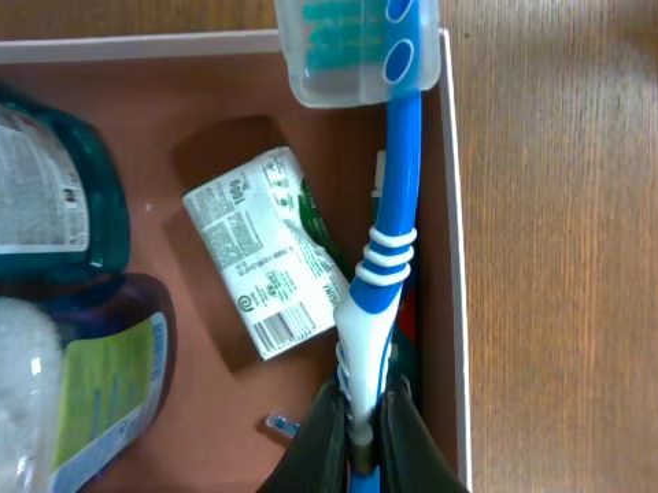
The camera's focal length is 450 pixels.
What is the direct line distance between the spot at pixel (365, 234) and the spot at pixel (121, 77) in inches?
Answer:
Around 5.0in, point to point.
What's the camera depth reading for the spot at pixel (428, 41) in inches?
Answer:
2.4in.
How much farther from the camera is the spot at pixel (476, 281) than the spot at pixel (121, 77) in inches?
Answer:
That's about 2.3in.
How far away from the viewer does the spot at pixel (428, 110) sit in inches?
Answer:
About 6.4in.
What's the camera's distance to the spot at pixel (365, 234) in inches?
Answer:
The depth is 9.1in.
